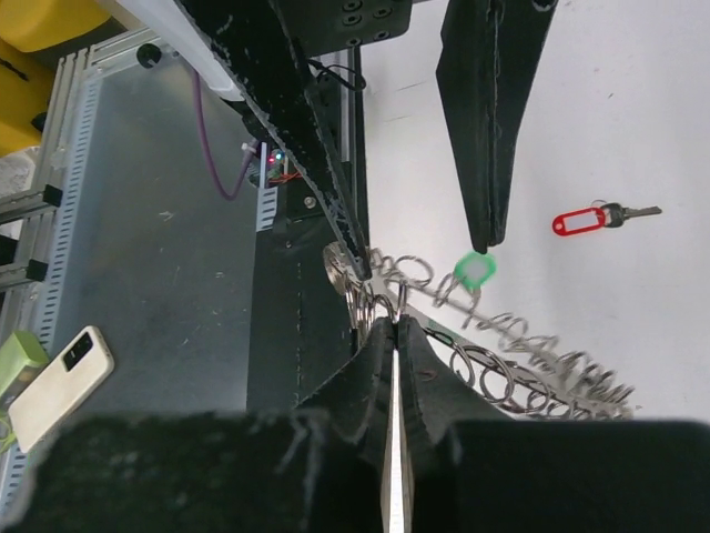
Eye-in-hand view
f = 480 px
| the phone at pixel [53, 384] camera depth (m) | 0.66 |
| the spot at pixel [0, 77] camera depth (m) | 2.04 |
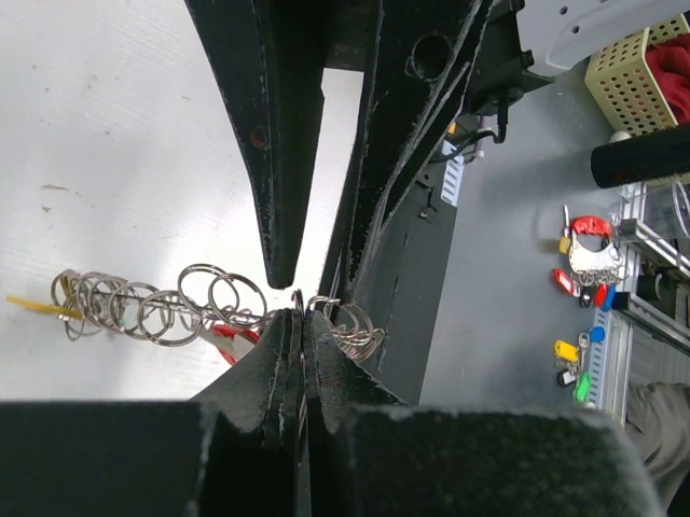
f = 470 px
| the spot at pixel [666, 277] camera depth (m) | 0.87 |
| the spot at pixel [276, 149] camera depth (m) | 0.12 |
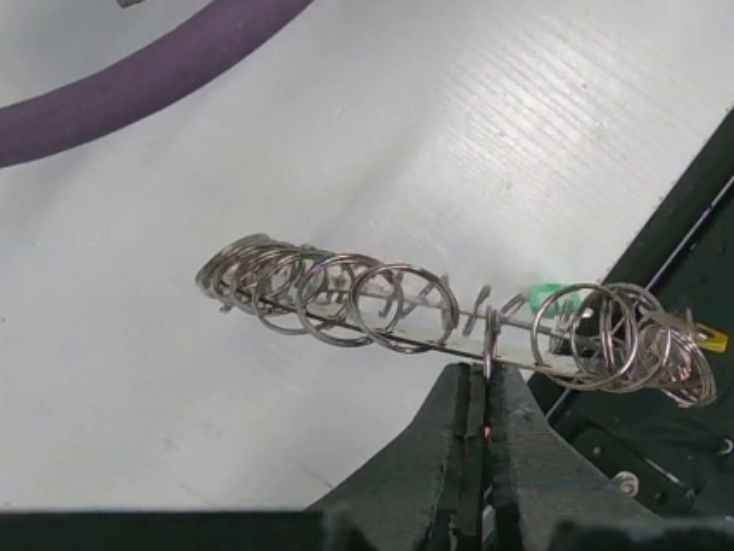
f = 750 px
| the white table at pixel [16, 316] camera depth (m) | 0.39 |
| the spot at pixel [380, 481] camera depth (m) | 0.09 |
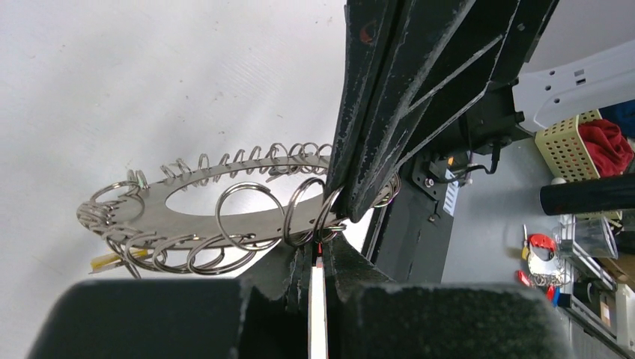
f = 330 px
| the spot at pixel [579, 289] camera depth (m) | 0.73 |
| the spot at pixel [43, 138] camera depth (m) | 0.25 |
